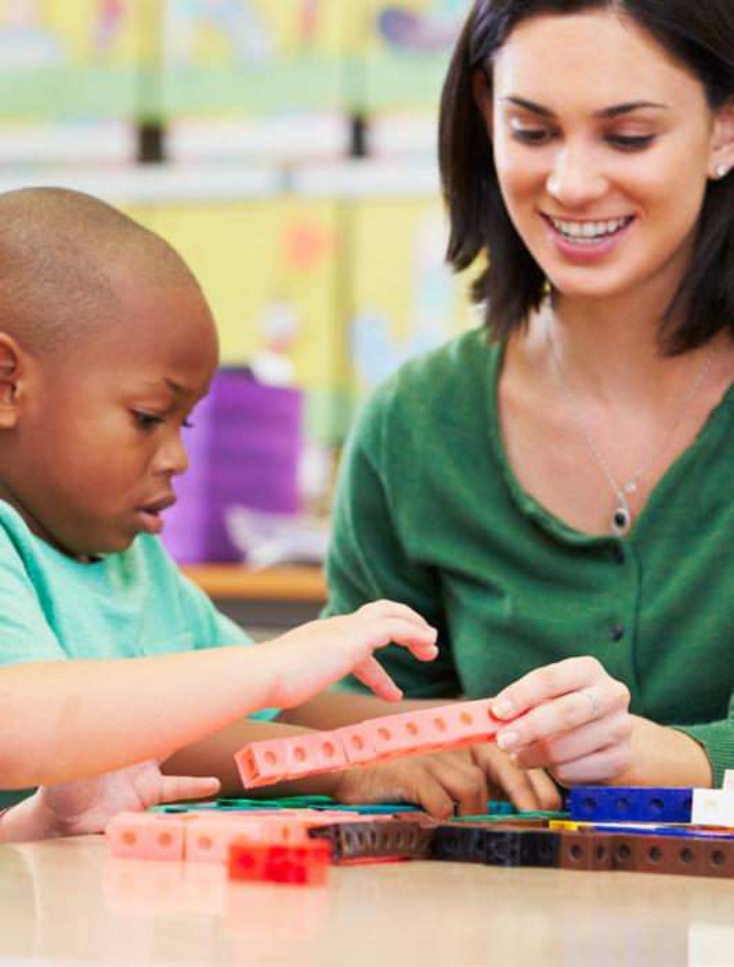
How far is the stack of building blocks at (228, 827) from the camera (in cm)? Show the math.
Edge pixels: (111, 822), (388, 820)
Real size: about 15.0 cm
Size in the image = sqrt((388 - 111)^2 + (822 - 820)^2) = 277 px
Focal length: about 2520 px
Depth = focal length * real size / size in the image = 2520 * 15.0 / 277 = 136.5 cm
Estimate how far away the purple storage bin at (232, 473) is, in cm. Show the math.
Edge pixels: (247, 367), (205, 563)
Real size: about 35.0 cm
Size in the image = sqrt((247 - 205)^2 + (563 - 367)^2) = 200 px
Depth = focal length * real size / size in the image = 2520 * 35.0 / 200 = 441.0 cm
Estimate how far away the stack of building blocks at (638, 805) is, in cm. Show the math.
Edge pixels: (567, 804), (692, 806)
Real size: about 8.1 cm
Size in the image = sqrt((692 - 567)^2 + (806 - 804)^2) = 125 px
Depth = focal length * real size / size in the image = 2520 * 8.1 / 125 = 163.3 cm
